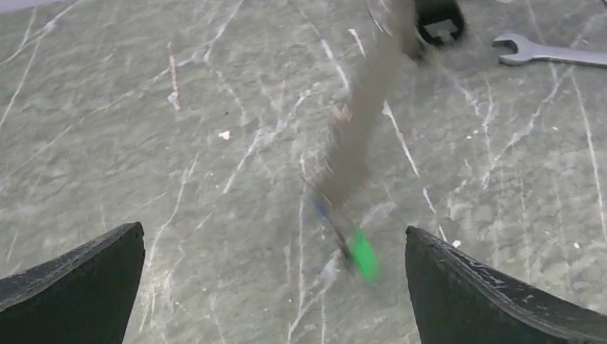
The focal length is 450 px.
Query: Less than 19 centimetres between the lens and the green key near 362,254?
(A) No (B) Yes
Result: (A)
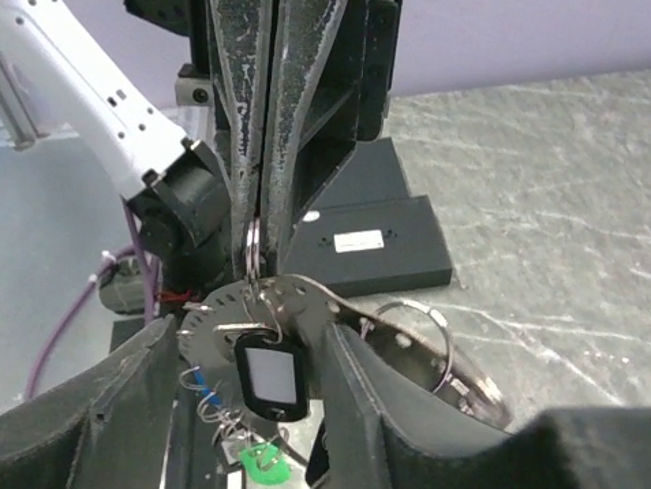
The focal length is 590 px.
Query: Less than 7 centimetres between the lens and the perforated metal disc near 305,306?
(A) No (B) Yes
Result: (A)
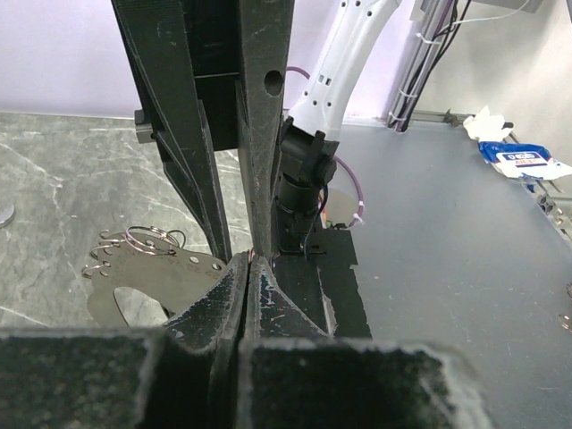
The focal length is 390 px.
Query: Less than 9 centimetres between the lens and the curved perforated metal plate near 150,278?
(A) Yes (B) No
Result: (B)
